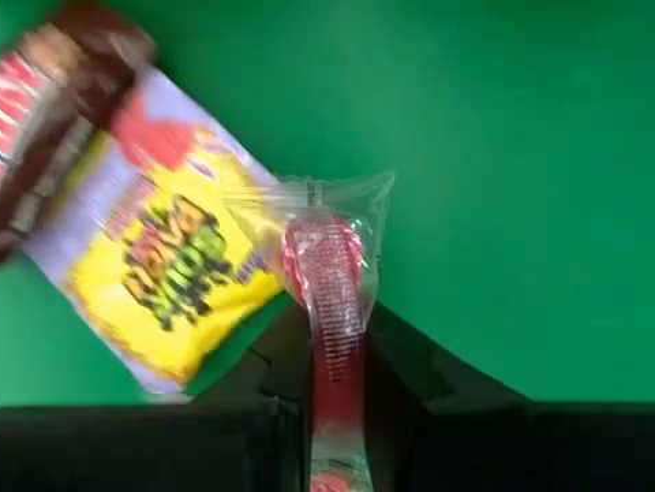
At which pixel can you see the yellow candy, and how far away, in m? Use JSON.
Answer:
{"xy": [156, 260], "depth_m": 0.140}

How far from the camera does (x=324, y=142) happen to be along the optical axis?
14.6cm

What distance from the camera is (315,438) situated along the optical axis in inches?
3.70

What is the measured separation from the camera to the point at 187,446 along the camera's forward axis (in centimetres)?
3.3

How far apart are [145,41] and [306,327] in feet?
0.35

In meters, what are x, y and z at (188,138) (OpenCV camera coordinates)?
(-0.045, -0.035, 0.139)

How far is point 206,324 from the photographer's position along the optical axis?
13.7 cm

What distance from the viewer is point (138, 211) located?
142 mm

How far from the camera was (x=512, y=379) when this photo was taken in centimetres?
15.3

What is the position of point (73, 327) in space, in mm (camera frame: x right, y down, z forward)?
(-91, 29, 150)

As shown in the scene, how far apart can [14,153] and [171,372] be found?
83 millimetres

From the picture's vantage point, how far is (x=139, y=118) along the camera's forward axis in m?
0.14

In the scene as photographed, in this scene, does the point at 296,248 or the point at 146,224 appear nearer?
the point at 296,248

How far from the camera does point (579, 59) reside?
0.14m

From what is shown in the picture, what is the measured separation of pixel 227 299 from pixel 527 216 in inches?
3.92

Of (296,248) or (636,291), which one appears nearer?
(296,248)

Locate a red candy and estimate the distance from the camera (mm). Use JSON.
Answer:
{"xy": [326, 293], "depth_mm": 97}

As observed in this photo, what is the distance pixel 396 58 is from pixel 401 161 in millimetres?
33
